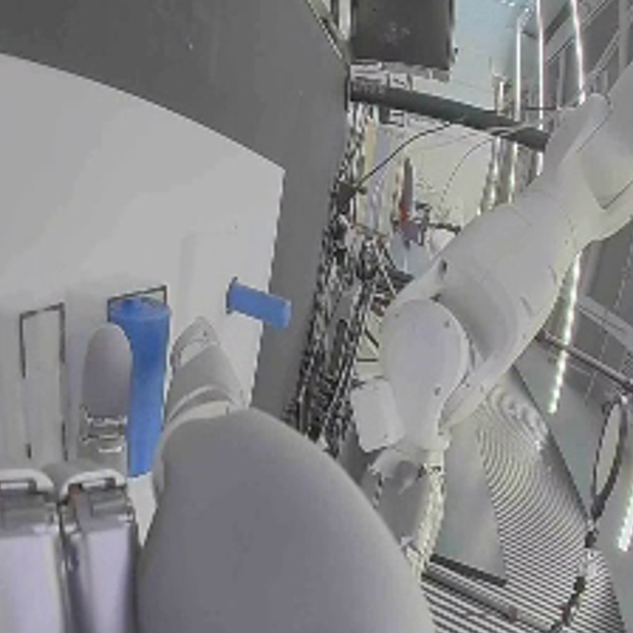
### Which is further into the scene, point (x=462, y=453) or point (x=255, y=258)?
point (x=462, y=453)

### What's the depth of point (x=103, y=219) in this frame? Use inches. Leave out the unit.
5.3

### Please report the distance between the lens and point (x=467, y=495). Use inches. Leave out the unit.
31.0

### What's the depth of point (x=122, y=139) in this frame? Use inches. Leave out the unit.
5.5

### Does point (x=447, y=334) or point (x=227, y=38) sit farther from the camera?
point (x=447, y=334)

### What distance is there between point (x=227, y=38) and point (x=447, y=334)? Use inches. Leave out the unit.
9.8

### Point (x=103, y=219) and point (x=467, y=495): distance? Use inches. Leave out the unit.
33.2

